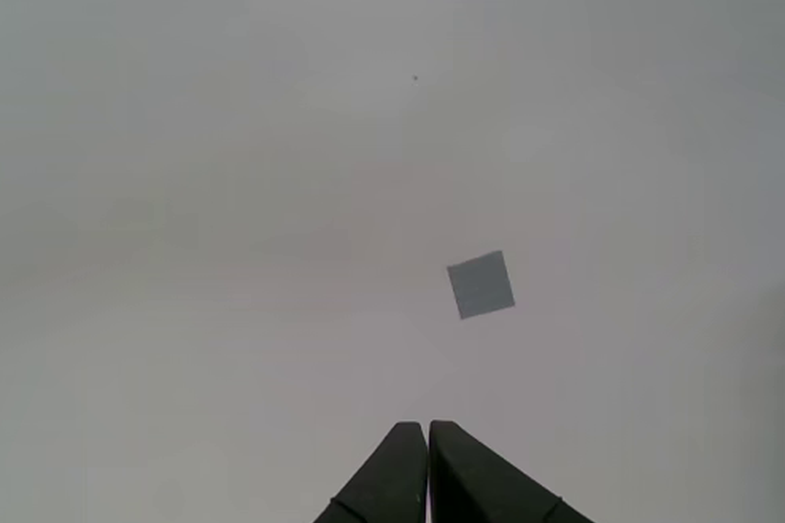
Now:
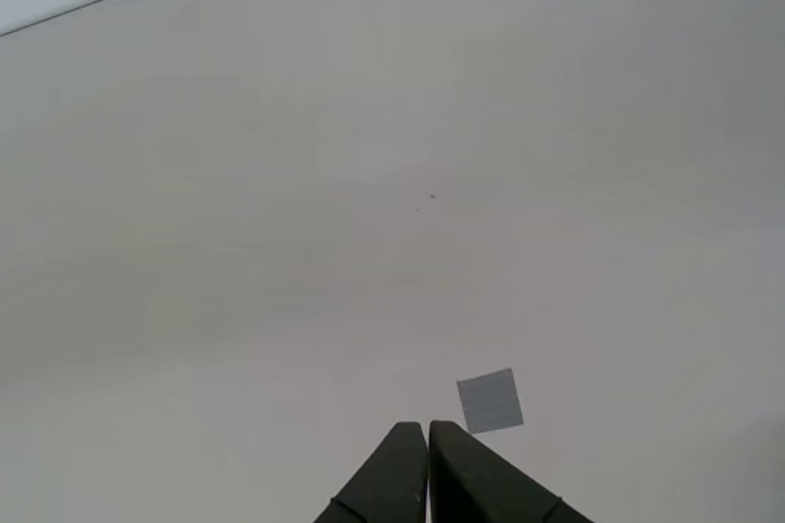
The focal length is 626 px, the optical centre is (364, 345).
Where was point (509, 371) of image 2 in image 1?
[499, 253]
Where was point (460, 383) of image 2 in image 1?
[449, 269]
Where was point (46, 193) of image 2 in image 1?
[26, 104]
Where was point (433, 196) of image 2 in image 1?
[416, 78]
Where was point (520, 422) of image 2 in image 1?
[511, 303]
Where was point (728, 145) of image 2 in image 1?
[725, 0]
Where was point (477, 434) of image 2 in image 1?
[469, 318]
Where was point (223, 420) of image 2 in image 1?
[220, 320]
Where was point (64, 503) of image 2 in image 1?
[75, 409]
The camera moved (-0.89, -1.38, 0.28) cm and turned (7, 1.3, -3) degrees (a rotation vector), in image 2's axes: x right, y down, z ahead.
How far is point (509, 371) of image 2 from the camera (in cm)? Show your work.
Match in image 1: (499, 253)
Lens distortion: small
Without the rotation = (499, 253) rotated by (-7, -1.3, 3) degrees = (486, 337)
Disparity in y = 337 - 371 = -34 px
Pixels from centre = 337 - 345 = -8 px
Depth = (focal length · move down - pixels from centre · move ahead) / disparity = (626 · (-1.38) - (-8) · 0.28) / (-34) = (-863.88 - (-2.24)) / (-34) = -861.64 / (-34) = 25.3 cm
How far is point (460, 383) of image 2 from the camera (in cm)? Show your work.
Match in image 1: (449, 269)
Lens distortion: small
Without the rotation = (449, 269) rotated by (-7, -1.3, 3) degrees = (436, 350)
Disparity in y = 350 - 383 = -33 px
Pixels from centre = 350 - 345 = 5 px
Depth = (focal length · move down - pixels from centre · move ahead) / disparity = (626 · (-1.38) - 5 · 0.28) / (-33) = (-863.88 - 1.4) / (-33) = -865.28 / (-33) = 26.2 cm
